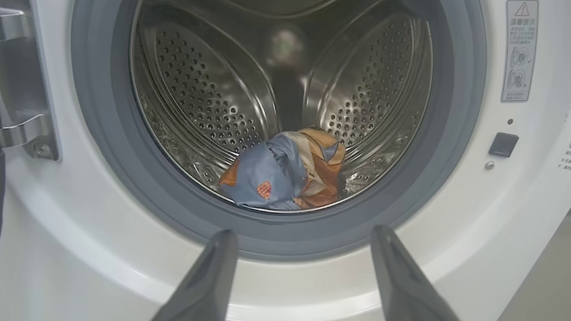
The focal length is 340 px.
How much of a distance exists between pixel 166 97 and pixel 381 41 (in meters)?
0.397

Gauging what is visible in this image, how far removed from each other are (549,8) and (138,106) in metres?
0.361

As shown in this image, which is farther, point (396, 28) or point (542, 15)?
point (396, 28)

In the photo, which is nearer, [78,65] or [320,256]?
[78,65]

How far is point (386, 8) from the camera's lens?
578 mm

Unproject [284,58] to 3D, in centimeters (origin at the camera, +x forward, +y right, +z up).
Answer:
(61.3, 0.0, 17.3)

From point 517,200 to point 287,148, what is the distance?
0.850ft

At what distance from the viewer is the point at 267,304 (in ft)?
1.259

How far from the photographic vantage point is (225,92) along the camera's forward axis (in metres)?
0.656

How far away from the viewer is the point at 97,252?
0.343 metres

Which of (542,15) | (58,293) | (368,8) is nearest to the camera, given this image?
(542,15)

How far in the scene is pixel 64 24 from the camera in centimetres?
26.9

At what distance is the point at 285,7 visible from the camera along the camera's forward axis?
1.909ft

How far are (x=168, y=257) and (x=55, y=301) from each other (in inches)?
5.00

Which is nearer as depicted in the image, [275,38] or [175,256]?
[175,256]

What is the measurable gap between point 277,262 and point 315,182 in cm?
13.1

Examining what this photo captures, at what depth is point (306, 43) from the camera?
60.3cm

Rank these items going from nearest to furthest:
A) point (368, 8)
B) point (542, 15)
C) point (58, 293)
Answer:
point (542, 15)
point (58, 293)
point (368, 8)

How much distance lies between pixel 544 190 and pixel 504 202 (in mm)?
37

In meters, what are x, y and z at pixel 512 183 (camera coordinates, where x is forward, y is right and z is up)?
(0.317, 0.223, -0.022)

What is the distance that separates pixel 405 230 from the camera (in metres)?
0.348

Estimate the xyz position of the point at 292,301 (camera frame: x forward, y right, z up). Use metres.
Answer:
(0.383, 0.009, -0.165)

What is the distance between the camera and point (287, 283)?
0.375 metres
